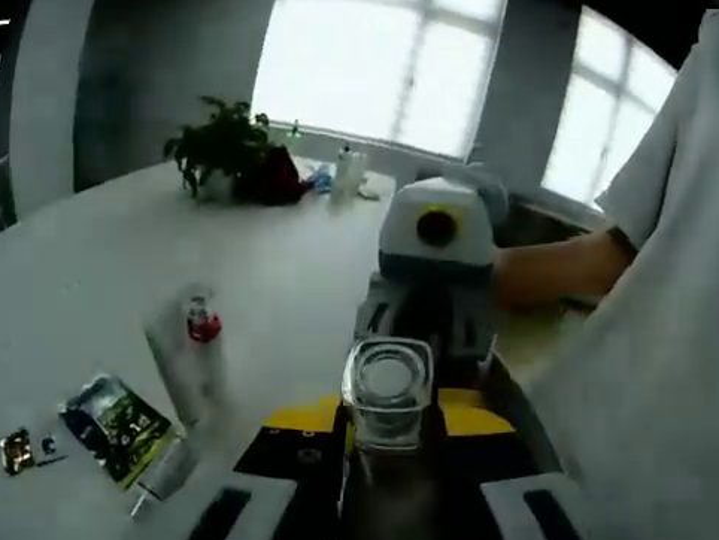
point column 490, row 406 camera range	25 centimeters.
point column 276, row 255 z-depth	74 centimeters.
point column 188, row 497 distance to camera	5 centimeters.
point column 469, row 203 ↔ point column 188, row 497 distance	19 centimeters.
